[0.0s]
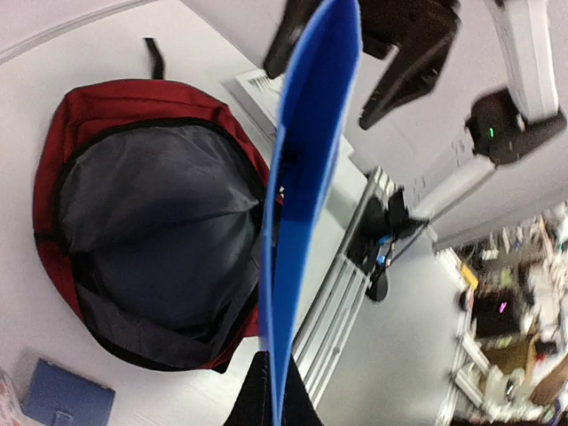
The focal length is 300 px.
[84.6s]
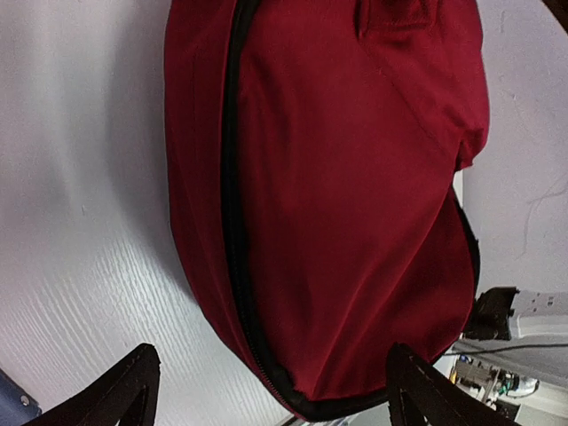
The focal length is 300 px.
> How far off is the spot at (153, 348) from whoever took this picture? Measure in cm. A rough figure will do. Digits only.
9
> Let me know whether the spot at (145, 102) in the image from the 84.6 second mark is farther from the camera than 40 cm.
Nope
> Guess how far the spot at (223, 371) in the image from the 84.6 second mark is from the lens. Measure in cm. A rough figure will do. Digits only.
22
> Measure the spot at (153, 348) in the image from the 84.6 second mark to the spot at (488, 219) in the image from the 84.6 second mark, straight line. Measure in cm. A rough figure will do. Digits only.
65
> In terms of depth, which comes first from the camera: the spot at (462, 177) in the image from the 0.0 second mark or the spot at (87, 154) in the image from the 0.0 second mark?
spot at (87, 154) in the image from the 0.0 second mark
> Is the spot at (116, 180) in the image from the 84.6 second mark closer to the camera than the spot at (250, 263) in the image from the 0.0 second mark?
Yep
